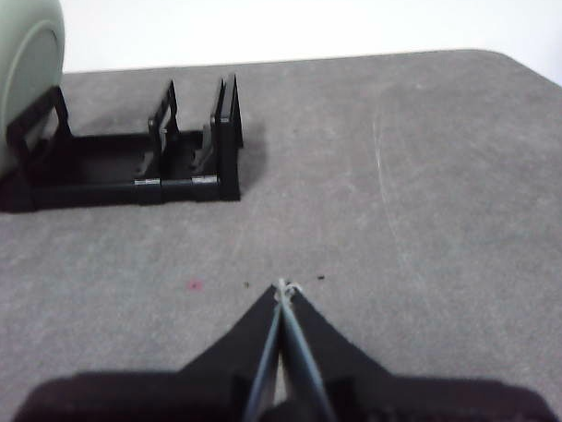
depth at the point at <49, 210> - 37.6 cm
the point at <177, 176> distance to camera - 38.9 cm
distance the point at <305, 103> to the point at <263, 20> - 22.4 cm
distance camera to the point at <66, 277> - 30.4 cm
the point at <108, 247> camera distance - 32.9 cm
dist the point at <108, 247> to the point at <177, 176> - 9.4 cm
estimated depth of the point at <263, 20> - 69.5 cm
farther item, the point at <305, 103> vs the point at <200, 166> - the point at <305, 103>
